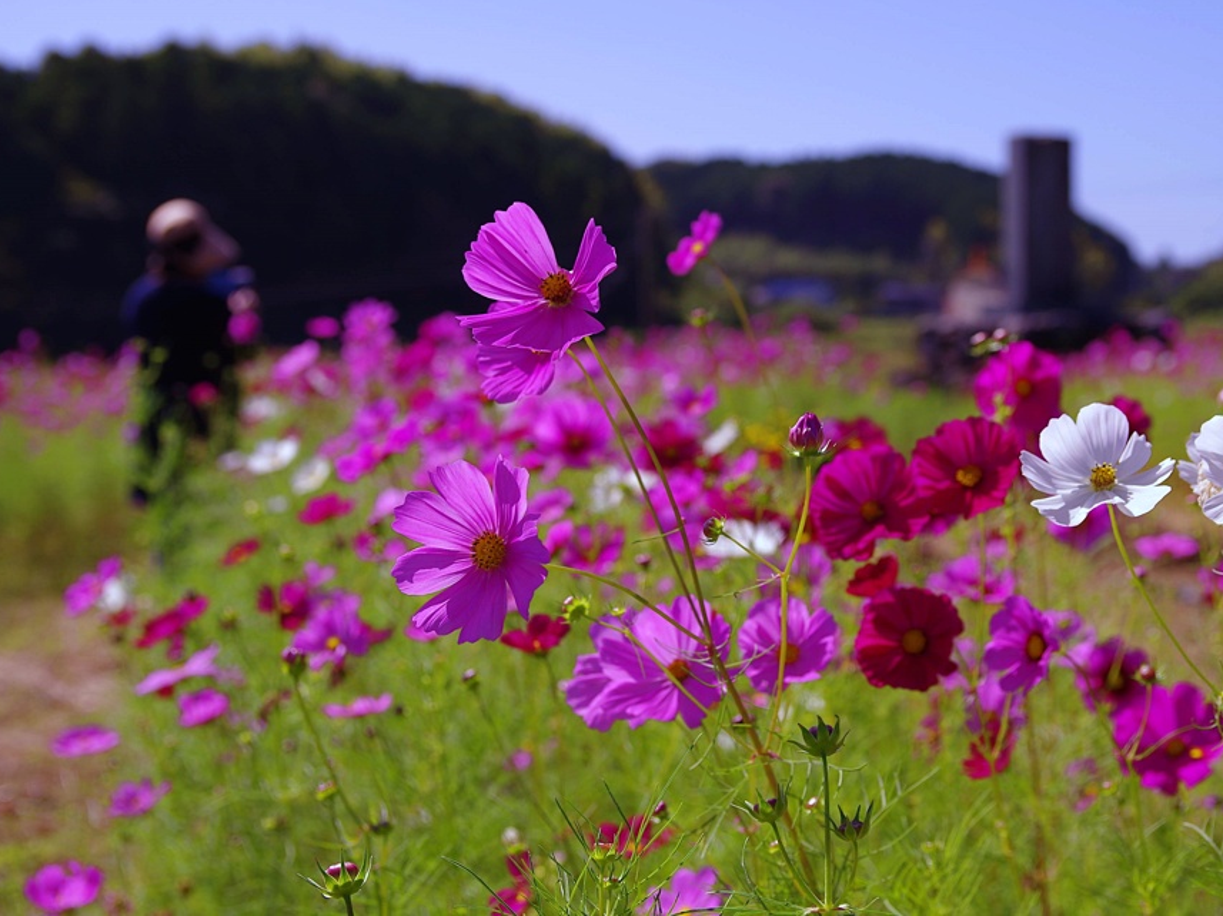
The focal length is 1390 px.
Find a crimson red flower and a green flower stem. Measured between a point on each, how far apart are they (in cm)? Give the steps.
Crimson red flower: at (908, 638), depth ~ 74.7 cm
Green flower stem: at (1150, 601), depth ~ 58.0 cm
Difference in the image plane ~ 8.9 cm
Depth difference = 74.7 - 58.0 = 16.7 cm
Total distance = sqrt(difference in the image plane**2 + depth difference**2) = sqrt(8.9**2 + 16.7**2) = 18.9 cm
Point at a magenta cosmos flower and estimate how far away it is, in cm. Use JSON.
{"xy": [471, 550], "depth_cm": 64.0}
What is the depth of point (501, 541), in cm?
63.6
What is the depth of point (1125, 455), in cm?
63.6
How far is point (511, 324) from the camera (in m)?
0.63
